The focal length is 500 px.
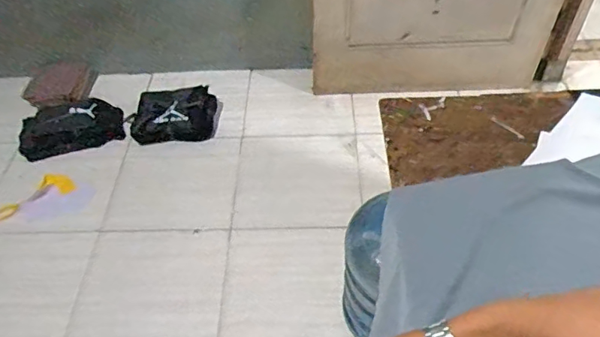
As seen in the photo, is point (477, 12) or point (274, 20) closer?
point (477, 12)

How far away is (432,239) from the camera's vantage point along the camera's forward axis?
0.666m

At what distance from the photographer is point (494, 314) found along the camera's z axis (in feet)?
1.108

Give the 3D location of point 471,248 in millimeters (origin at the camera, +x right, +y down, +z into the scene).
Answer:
(227, 106, 658)

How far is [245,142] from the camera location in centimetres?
158.4

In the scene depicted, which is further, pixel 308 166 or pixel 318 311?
pixel 308 166

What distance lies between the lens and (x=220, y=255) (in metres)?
1.354

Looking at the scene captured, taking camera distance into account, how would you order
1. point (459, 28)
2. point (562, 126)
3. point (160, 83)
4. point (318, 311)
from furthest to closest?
point (160, 83) > point (459, 28) > point (318, 311) > point (562, 126)

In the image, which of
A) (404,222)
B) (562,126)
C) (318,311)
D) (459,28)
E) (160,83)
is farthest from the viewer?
(160,83)

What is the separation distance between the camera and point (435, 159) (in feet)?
2.458

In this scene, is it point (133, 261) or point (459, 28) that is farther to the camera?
point (459, 28)

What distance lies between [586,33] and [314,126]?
1.341 metres

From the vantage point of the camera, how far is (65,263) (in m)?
1.373

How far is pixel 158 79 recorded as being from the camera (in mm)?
1757

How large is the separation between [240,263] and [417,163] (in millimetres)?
738

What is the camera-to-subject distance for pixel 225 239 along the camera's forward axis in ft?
4.617

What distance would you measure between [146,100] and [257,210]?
21.01 inches

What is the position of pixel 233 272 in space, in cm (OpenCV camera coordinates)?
(-17.7, 27.8, 132.5)

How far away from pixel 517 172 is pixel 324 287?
71.2 centimetres

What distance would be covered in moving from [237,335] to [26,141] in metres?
1.026

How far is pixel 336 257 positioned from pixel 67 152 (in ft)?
3.283

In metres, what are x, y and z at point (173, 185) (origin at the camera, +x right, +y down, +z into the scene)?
(-0.396, 0.054, 1.542)

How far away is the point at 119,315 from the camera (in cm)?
123.3
